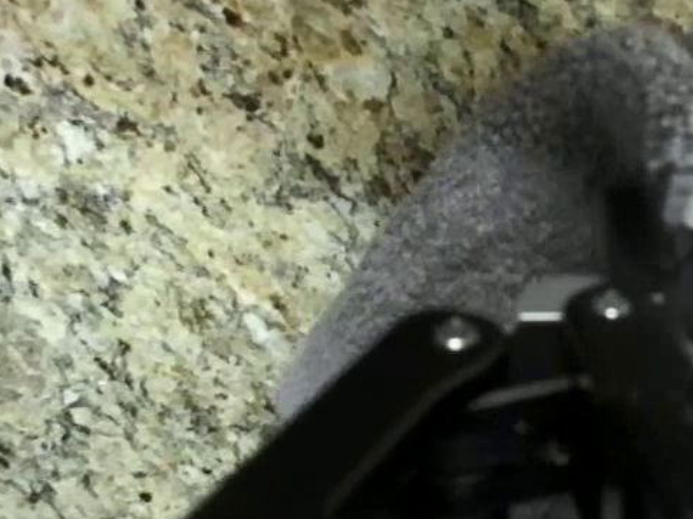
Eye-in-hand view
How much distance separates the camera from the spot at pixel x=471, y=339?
I'd estimate 12.1 centimeters.

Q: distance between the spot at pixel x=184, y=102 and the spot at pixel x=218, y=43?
Straight line: 2.4 centimeters.

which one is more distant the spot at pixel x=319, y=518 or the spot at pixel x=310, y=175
The spot at pixel x=310, y=175 lies farther out.

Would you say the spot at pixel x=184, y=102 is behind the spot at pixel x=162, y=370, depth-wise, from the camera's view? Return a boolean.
false

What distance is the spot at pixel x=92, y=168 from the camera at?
It's 36.6 centimeters away.

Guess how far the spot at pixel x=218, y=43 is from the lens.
Roughly 32.5 centimeters.

